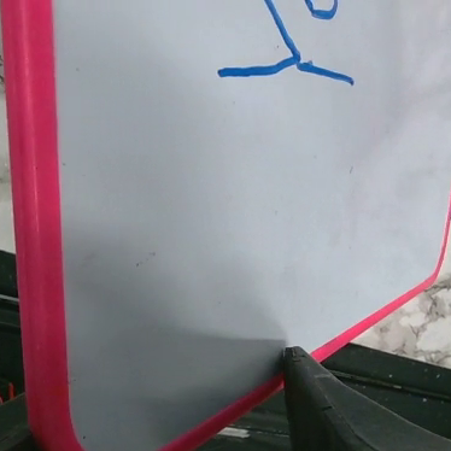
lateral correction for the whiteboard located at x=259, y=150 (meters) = 0.017 to the right
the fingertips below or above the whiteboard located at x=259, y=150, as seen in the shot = below
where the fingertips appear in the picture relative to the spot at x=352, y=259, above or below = below
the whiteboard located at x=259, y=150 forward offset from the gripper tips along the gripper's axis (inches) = 0.9
